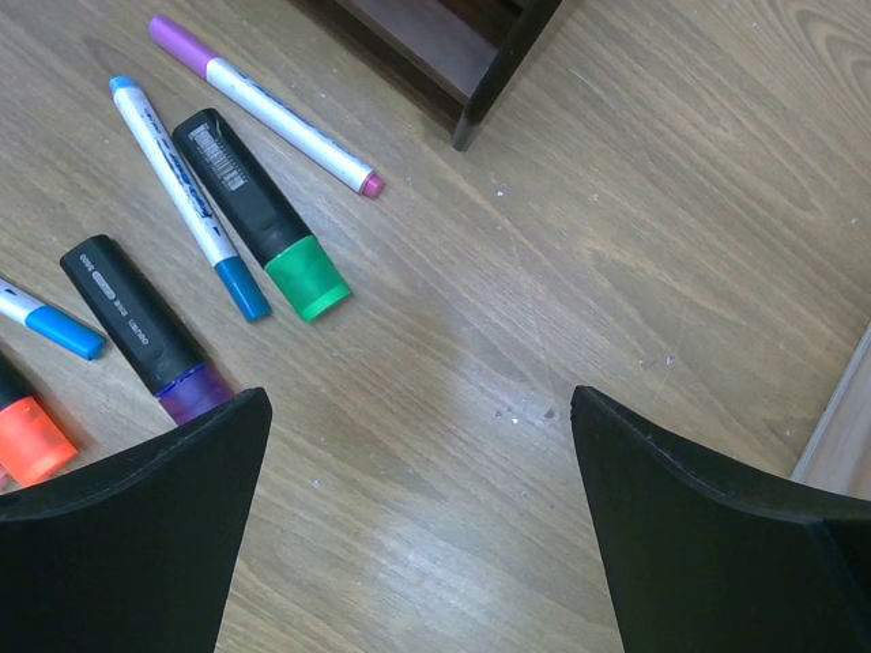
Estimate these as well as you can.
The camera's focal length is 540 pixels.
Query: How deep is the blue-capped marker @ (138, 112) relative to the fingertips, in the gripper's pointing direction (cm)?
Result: 14.6
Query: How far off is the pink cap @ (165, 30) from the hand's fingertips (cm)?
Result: 21.1
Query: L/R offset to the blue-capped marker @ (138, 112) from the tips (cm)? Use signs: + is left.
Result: +12.7
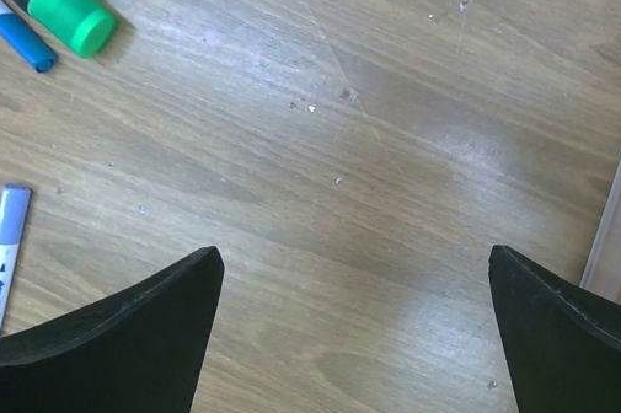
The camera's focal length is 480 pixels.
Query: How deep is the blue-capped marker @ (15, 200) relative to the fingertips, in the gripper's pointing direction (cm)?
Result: 7.6
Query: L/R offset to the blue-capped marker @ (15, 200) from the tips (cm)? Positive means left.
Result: +17.7
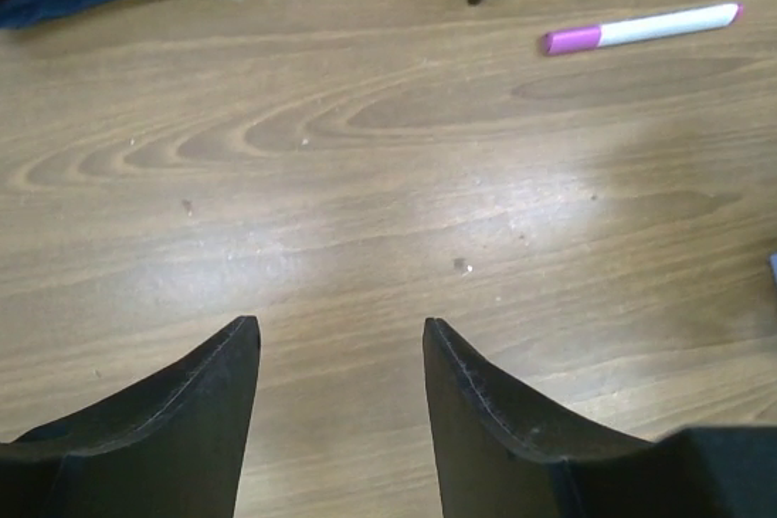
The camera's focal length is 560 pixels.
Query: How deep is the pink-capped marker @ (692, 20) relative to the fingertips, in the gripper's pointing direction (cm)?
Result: 23.3
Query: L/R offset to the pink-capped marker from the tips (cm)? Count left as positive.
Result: -19.9
